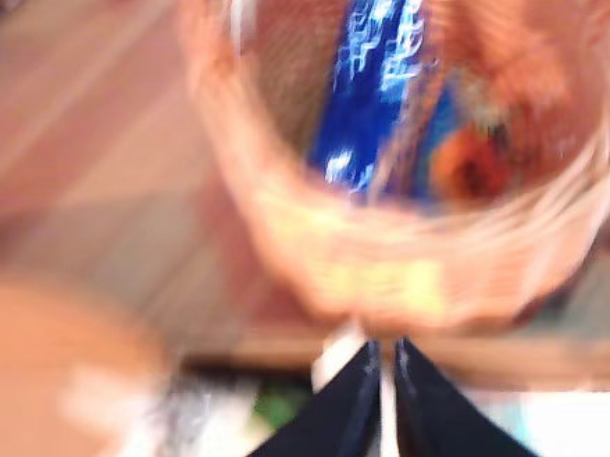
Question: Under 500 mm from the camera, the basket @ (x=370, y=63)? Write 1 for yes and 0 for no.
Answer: 1

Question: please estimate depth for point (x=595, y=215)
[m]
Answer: 0.223 m

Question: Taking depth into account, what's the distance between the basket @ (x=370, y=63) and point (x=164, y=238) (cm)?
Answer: 17.4 cm

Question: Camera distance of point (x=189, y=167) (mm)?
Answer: 384 mm

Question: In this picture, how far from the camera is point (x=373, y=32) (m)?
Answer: 0.248 m

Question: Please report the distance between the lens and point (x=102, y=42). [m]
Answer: 0.436 m

